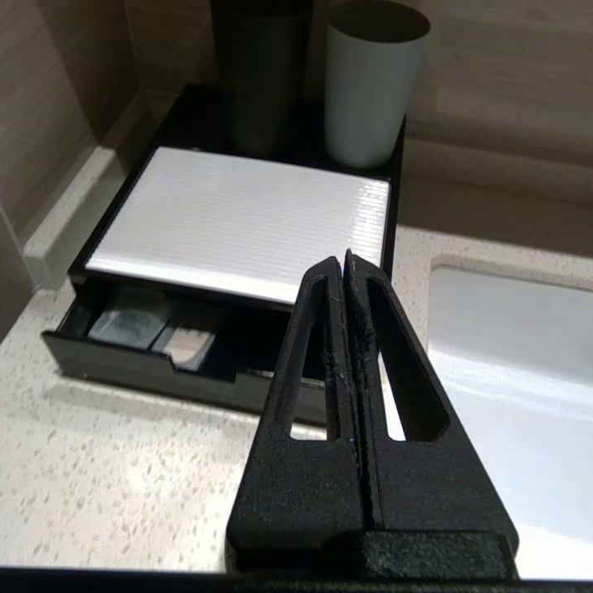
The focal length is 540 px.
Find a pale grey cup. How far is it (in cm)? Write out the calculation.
Pixel: (366, 68)
Edge pixels: (325, 71), (410, 94)
Size in pixels = √((410 - 325)² + (94 - 71)²) = 88 px
Actual size ≈ 6.6 cm
Depth = focal length × actual size / size in pixels = 540 × 6.6 / 88 = 40.5 cm
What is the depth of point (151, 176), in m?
0.422
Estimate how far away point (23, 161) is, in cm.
37.7
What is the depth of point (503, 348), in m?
0.544
